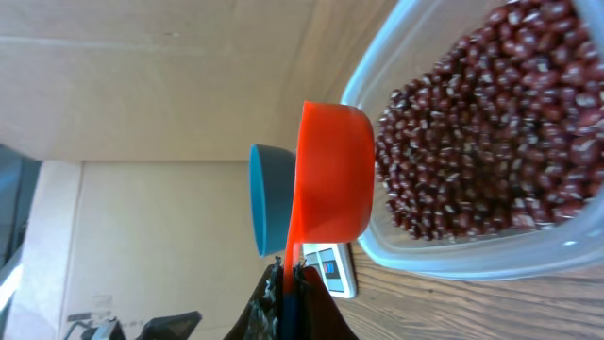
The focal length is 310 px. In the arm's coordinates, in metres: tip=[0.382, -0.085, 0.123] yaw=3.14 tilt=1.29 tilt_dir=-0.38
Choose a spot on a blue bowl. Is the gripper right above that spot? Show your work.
Blue bowl: pixel (271, 160)
Where the gripper would land: (464, 259)
Error right in the picture ≈ -0.305 m
Error up in the picture ≈ 0.027 m
Picture right, in the arm's axes = (cos(yaw), sin(yaw)) = (cos(3.14), sin(3.14)) = (-1.000, 0.002)
Picture up, in the arm's axes = (-sin(yaw), cos(yaw)) = (-0.002, -1.000)
Move = error right * picture right + error up * picture up = -0.305 * (-1.000, 0.002) + 0.027 * (-0.002, -1.000) = (0.305, -0.028) m
Goal = tip + move = (0.382, -0.085) + (0.305, -0.028) = (0.687, -0.113) m
Distance to move = sqrt(0.305^2 + (-0.028)^2) = 0.306 m
Lined up (within 0.02 m)? 0.306 >= 0.02, so no
